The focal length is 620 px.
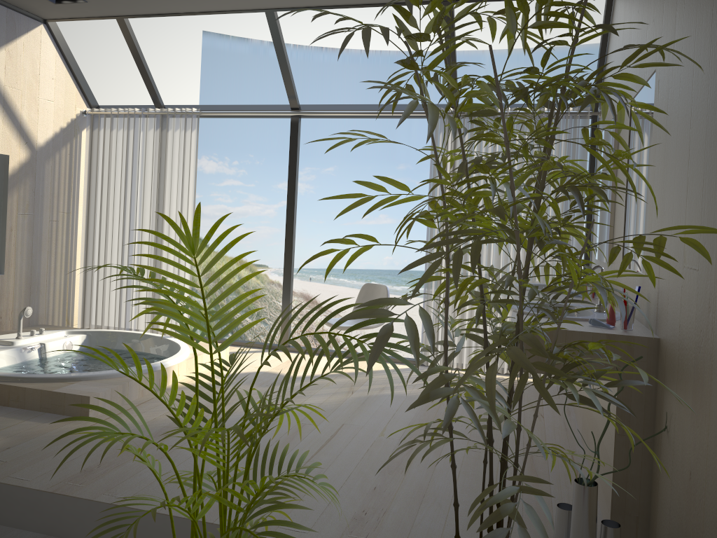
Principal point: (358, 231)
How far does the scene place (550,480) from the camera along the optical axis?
285cm

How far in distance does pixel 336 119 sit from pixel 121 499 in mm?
13674

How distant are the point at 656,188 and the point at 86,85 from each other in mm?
5147

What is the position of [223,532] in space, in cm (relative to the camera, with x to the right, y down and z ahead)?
(-32, 71, 146)

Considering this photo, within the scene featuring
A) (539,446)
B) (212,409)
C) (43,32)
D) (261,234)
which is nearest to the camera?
(539,446)

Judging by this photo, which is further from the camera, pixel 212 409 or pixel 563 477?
pixel 212 409

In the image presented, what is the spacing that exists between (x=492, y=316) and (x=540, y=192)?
0.31 m

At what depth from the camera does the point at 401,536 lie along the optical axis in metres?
2.27

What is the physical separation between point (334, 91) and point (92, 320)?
10.8 metres

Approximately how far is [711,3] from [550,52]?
106 cm

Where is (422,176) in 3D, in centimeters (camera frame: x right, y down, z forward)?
(160, -137, 1544)

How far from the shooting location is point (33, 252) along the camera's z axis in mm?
5327

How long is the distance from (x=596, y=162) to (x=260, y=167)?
11.4m

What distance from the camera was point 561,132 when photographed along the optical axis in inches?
46.3

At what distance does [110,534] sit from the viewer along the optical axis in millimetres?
2409

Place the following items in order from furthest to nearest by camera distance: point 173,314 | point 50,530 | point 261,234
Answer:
point 261,234
point 50,530
point 173,314

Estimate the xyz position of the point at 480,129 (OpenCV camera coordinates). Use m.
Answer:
(0.25, -0.21, 1.28)

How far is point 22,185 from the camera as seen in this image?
5.17m

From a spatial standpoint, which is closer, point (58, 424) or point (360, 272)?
point (58, 424)

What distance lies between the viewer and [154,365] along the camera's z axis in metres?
4.03

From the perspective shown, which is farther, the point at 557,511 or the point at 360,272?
the point at 360,272

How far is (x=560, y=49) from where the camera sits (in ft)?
47.5

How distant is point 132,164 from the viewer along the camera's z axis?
5.68 metres
